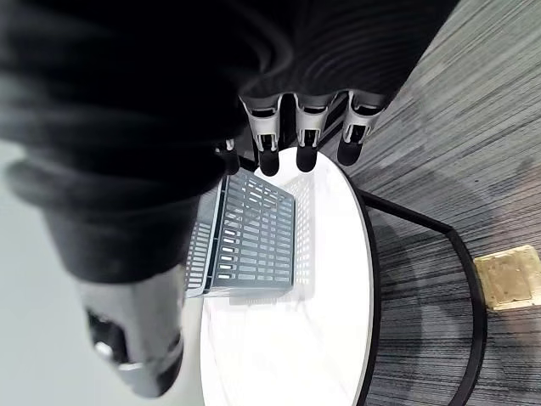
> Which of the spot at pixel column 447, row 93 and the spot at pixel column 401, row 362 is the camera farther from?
It would be the spot at pixel column 447, row 93.
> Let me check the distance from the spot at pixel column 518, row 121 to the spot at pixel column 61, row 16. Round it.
Roughly 79 centimetres.
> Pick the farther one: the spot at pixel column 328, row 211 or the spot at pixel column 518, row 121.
The farther one is the spot at pixel column 518, row 121.
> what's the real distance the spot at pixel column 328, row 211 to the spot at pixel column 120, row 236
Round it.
Around 40 centimetres.
